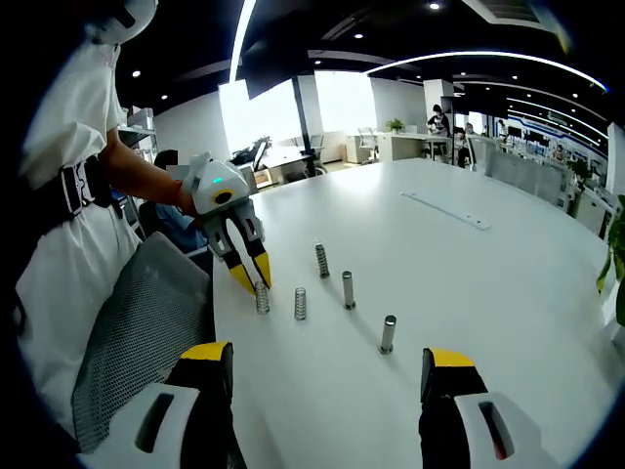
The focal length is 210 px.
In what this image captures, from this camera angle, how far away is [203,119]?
3009mm

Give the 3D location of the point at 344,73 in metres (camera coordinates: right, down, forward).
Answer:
(0.532, -4.115, 3.508)

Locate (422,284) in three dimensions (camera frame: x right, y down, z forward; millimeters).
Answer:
(155, 53, 289)

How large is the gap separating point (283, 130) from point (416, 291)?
4.359 meters

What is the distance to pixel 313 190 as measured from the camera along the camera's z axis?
74.2 centimetres

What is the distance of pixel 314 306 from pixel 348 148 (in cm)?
483.2

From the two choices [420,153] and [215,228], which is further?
[420,153]

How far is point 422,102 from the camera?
4334 mm

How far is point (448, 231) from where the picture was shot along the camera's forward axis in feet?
1.307

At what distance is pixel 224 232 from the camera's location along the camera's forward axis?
269 millimetres

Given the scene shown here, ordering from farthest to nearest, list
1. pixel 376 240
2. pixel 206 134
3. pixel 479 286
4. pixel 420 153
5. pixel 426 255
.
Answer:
pixel 420 153 → pixel 206 134 → pixel 376 240 → pixel 426 255 → pixel 479 286

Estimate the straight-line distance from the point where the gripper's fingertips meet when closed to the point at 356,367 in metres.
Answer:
0.109

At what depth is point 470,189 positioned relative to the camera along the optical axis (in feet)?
1.995

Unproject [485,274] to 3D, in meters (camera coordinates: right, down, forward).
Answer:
(0.284, 0.041, 0.274)

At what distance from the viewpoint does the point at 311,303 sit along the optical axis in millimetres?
295

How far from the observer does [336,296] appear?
0.980 ft

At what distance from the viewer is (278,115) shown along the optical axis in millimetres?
3522

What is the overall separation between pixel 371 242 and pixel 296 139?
4.210m

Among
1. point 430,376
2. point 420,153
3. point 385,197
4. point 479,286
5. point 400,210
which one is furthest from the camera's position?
point 420,153

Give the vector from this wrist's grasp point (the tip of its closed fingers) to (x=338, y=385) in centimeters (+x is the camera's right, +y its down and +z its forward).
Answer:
(1.4, 8.2, 6.2)

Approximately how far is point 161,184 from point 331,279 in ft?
1.107

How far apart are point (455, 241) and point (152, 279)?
21.93 inches

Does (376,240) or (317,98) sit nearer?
(376,240)

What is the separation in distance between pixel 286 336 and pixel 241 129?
4.328 m

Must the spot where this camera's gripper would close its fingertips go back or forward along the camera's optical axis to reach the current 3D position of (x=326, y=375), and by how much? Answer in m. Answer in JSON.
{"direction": "forward", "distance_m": 0.074}

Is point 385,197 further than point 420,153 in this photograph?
No

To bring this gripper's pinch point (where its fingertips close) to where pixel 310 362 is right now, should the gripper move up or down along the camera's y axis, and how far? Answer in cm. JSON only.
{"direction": "down", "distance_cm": 6.9}
